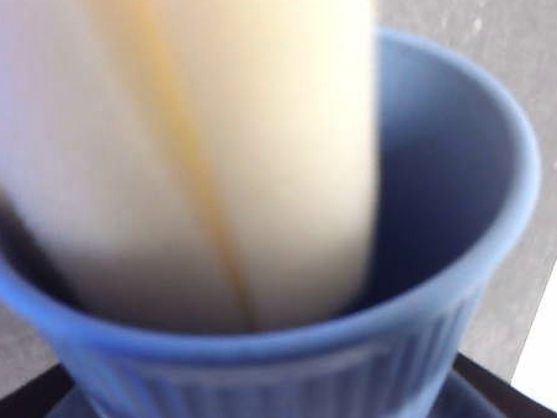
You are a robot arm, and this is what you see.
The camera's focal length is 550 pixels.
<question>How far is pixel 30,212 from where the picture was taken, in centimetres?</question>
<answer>It's roughly 8.2cm from the lens.</answer>
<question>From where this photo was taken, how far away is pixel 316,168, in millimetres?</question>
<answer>About 92mm from the camera.</answer>
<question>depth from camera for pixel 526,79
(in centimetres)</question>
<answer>It's 42.5cm away.</answer>
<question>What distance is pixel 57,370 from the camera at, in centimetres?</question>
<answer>Maybe 10.4cm.</answer>
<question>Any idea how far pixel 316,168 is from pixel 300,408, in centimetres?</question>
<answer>That's roughly 4.2cm.</answer>
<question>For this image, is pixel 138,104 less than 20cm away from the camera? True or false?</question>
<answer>True.</answer>
